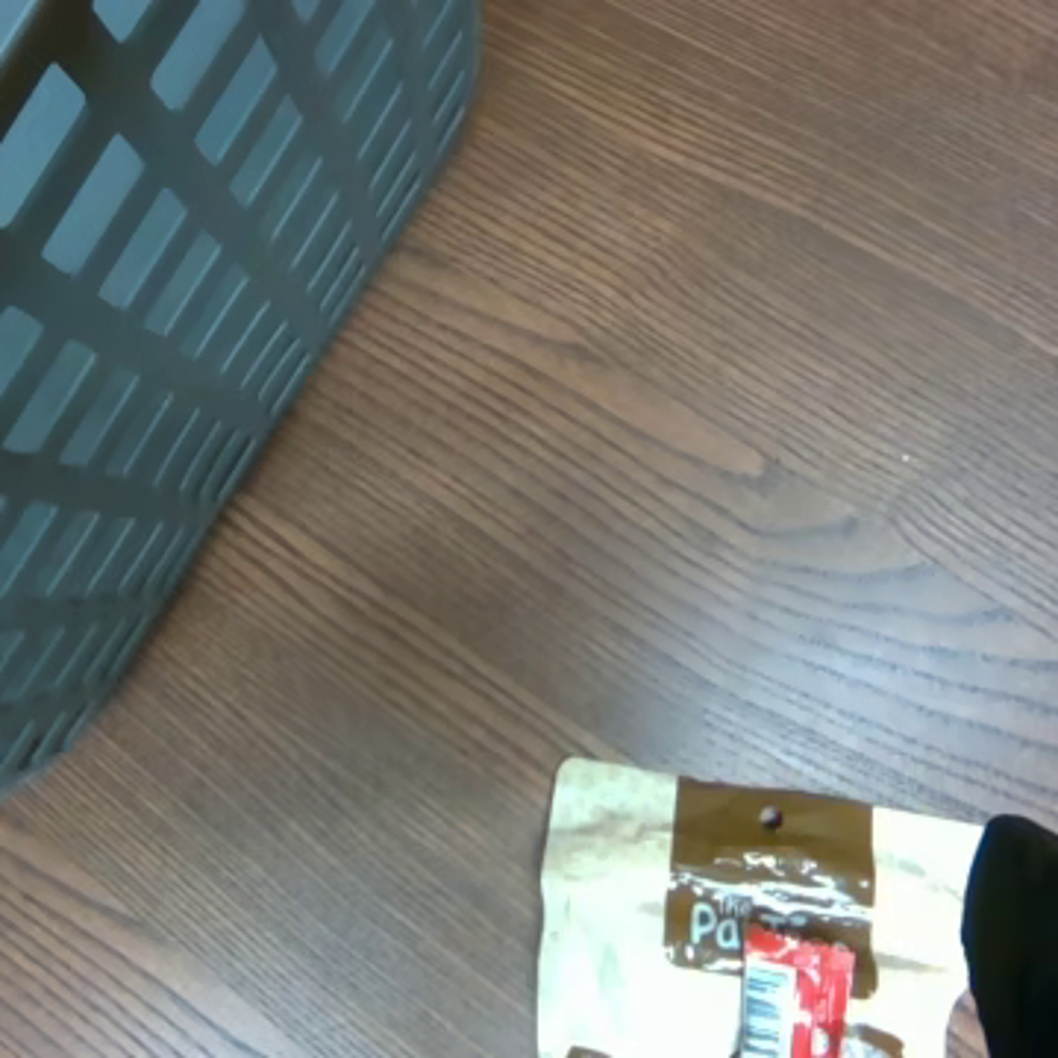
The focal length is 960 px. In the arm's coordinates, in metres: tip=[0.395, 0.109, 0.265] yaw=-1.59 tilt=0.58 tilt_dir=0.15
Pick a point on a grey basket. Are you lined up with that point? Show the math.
Grey basket: at (13, 251)
Where the gripper would land: (525, 700)
Offset right in the image ≈ -0.079 m
Offset up in the image ≈ 0.087 m
Image right, in the arm's axes = (cos(yaw), sin(yaw)) = (cos(-1.59), sin(-1.59)) = (-0.019, -1.000)
Image up, in the arm's axes = (-sin(yaw), cos(yaw)) = (1.000, -0.019)
Move = offset right * image right + offset up * image up = -0.079 * (-0.019, -1.000) + 0.087 * (1.000, -0.019) = (0.089, 0.077) m
Target = tip + move = (0.395, 0.109) + (0.089, 0.077) = (0.484, 0.186) m
Length of the move = sqrt(0.089^2 + 0.077^2) = 0.118 m
Lined up (within 0.02 m)? 0.118 >= 0.02, so no
